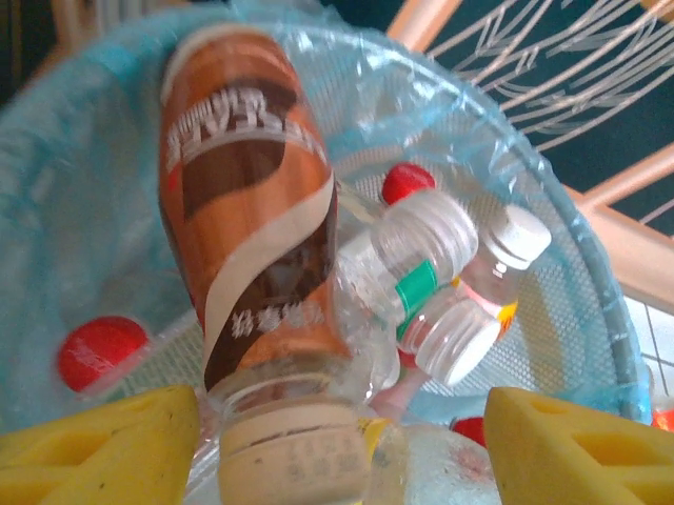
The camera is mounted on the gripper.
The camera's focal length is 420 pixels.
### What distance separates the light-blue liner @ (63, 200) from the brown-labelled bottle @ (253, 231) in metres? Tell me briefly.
It comes to 0.075 meters.

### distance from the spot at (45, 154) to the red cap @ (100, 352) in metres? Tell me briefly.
0.069 meters or so.

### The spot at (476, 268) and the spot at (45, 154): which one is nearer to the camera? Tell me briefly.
The spot at (45, 154) is closest.

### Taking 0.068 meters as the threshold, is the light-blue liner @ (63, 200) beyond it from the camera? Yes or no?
yes

